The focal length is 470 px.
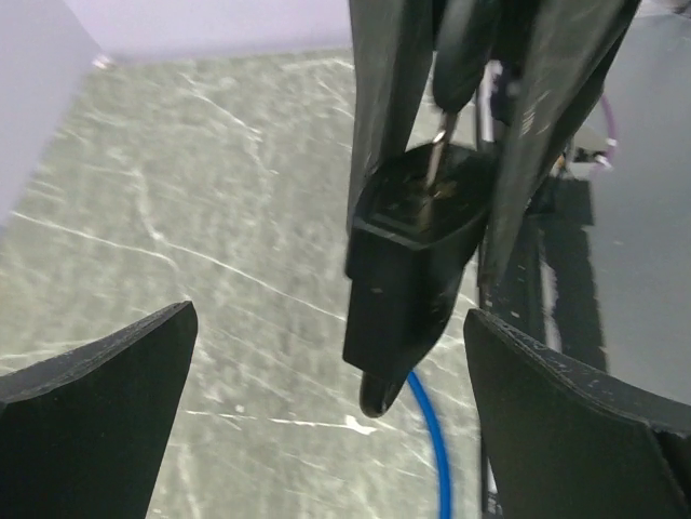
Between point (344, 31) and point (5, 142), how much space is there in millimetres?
575

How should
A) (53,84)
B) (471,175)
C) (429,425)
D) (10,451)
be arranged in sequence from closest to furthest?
(10,451)
(471,175)
(429,425)
(53,84)

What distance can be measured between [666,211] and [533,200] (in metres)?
0.146

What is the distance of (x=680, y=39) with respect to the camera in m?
0.650

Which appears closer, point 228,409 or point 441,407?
point 441,407

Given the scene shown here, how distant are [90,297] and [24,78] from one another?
407mm

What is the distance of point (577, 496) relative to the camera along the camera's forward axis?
0.251 ft

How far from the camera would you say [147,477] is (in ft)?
0.380

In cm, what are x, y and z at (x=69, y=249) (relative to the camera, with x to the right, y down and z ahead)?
(-39.9, -1.5, 67.3)

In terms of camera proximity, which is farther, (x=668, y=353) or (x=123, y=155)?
(x=123, y=155)

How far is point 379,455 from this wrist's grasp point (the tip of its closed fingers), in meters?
0.363

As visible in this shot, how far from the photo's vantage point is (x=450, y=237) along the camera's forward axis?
100 mm

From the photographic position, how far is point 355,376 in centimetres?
50.7

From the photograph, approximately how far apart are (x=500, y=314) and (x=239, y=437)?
0.313 m

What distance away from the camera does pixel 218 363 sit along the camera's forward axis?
1.782 feet

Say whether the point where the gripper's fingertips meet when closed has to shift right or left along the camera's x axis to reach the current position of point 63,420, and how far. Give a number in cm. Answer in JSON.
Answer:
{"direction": "left", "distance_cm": 4.4}

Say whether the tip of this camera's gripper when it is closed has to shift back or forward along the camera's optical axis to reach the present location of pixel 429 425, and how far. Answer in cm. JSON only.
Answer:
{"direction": "forward", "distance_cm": 30.6}

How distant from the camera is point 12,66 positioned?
73.1 cm

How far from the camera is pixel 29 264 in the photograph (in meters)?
0.672

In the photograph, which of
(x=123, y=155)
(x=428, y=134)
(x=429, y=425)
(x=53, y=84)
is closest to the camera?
(x=429, y=425)

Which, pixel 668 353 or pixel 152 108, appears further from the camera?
pixel 152 108

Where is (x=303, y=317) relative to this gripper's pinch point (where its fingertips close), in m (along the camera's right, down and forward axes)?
(-0.044, 0.050, 0.403)

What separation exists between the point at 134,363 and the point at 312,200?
53.7 centimetres

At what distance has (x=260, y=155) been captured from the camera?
692 millimetres

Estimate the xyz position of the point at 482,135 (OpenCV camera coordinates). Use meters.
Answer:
(0.187, -0.169, 0.635)

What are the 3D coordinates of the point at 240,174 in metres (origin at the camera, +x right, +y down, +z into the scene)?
(-0.153, -0.123, 0.680)

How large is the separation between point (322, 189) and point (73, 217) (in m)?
0.385
